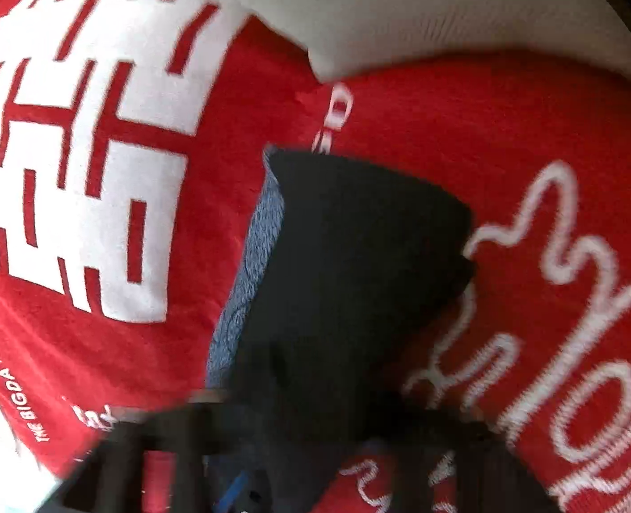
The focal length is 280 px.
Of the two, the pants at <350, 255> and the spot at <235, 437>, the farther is the pants at <350, 255>.
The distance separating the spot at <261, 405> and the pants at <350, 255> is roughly 5.7 centimetres.
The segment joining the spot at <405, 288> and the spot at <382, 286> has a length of 0.7 centimetres.
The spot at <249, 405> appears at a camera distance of 7.5 centimetres.
